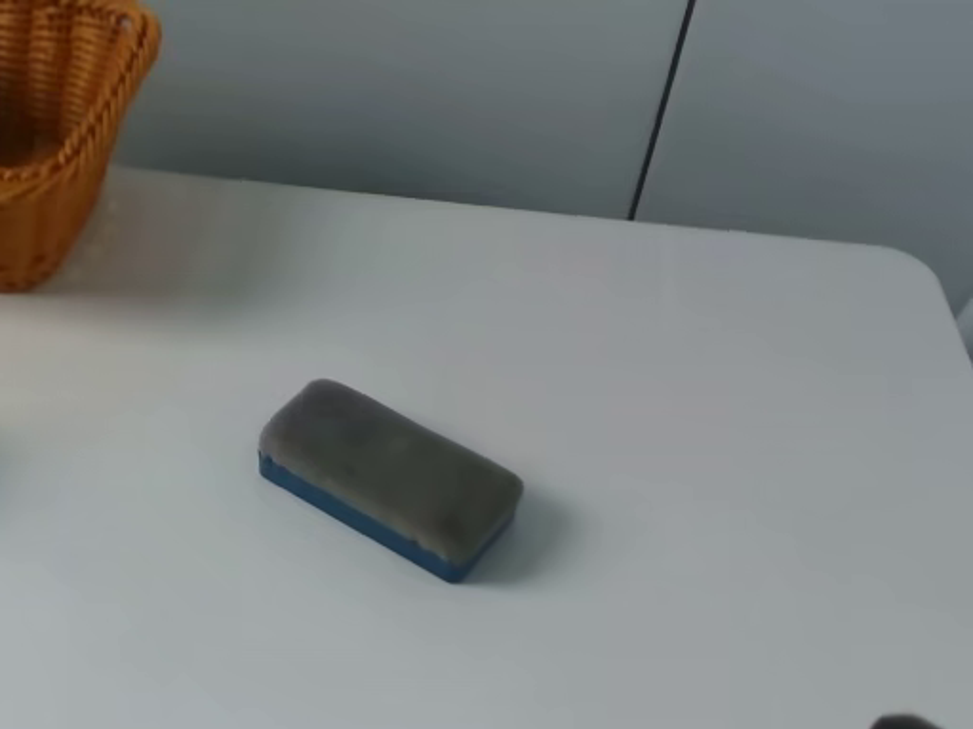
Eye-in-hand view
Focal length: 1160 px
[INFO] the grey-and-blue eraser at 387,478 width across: 52 millimeters
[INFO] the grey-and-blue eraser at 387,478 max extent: 111 millimeters
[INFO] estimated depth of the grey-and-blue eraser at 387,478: 483 millimeters
